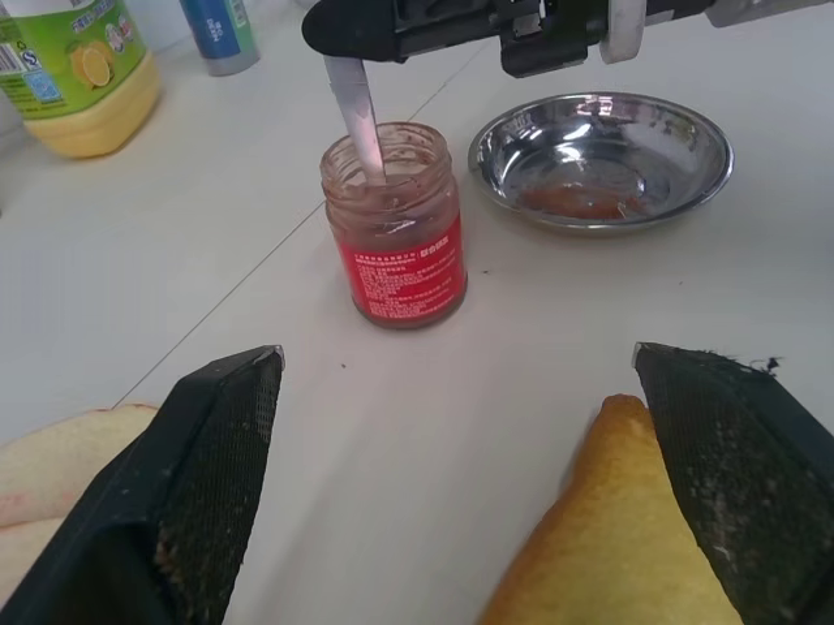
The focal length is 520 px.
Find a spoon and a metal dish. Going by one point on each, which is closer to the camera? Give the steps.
Spoon: pixel (355, 106), depth ≈ 18.3 cm
Metal dish: pixel (710, 136), depth ≈ 28.5 cm
Compare the depths: 18.3 < 28.5
Closer: spoon
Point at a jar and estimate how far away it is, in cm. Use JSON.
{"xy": [395, 222], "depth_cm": 20.3}
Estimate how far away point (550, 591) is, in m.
0.144
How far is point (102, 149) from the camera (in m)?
0.441
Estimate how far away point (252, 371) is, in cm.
8.7
